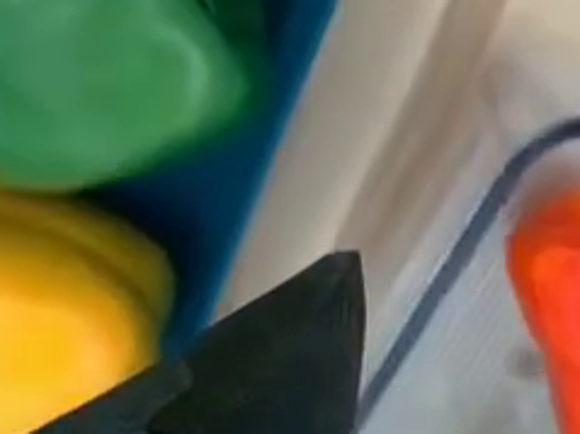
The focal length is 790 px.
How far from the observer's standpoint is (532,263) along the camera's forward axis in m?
0.234

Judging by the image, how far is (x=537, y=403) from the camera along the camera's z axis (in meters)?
0.292

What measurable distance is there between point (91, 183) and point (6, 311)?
4.6 centimetres

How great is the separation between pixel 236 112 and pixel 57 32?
0.039 metres

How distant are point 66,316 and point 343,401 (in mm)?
132

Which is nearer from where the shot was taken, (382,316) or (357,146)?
(357,146)

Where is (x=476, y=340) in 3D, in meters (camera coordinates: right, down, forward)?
(0.067, 0.045, 0.281)

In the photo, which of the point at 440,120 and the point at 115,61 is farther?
the point at 440,120

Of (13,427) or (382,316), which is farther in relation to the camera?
(382,316)

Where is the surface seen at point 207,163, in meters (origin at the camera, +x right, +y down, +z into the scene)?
(-0.024, -0.017, 0.252)

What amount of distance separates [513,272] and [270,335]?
18.3cm

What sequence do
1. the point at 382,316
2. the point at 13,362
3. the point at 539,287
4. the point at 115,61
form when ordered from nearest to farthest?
the point at 115,61, the point at 13,362, the point at 539,287, the point at 382,316

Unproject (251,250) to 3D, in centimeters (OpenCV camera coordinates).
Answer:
(-1.1, 1.1, 27.1)

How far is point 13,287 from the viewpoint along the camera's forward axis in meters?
0.213

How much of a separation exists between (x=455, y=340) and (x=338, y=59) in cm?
11.2

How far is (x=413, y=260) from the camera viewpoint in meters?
0.267

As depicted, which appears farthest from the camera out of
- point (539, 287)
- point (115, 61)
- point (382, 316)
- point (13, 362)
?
point (382, 316)

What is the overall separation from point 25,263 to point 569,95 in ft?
0.519

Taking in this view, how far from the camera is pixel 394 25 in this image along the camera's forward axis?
22.8cm

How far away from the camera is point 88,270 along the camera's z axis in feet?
0.738

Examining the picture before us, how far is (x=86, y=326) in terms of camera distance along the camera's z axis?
0.217 m

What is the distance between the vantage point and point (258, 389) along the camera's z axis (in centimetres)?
7.3

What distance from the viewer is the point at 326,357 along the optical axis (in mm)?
89
